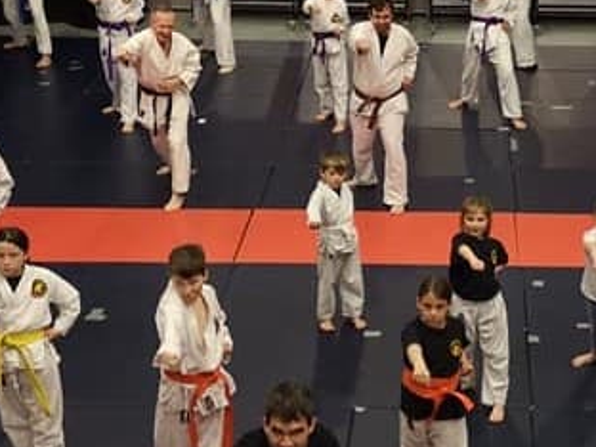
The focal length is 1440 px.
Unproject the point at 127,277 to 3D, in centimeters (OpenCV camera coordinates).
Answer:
(-108, 35, 926)

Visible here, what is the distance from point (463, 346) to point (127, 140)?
248 inches

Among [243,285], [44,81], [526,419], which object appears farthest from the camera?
[44,81]

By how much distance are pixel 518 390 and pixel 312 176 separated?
12.0ft

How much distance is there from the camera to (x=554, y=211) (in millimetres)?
10229

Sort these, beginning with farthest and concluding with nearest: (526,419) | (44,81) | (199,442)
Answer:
(44,81), (526,419), (199,442)

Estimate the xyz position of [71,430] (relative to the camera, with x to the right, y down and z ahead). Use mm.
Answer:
(-1151, 1057, 7424)

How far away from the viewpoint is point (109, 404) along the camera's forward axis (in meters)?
7.69

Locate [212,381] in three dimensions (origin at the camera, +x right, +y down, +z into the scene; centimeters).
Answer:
(-36, 67, 614)

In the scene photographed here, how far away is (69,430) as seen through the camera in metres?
7.42

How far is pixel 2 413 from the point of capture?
672cm

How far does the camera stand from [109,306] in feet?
29.0

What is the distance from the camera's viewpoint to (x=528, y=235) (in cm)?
978

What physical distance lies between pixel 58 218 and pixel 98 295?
140cm

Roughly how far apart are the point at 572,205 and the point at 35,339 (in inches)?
198

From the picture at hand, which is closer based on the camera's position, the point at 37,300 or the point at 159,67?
the point at 37,300

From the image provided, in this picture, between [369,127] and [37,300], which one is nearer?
[37,300]

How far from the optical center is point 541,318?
336 inches

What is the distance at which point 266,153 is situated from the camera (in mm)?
11473

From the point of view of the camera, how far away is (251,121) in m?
12.3

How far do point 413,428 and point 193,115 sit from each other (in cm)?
654

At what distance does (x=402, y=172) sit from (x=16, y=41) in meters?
5.84

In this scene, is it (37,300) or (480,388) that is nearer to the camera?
(37,300)
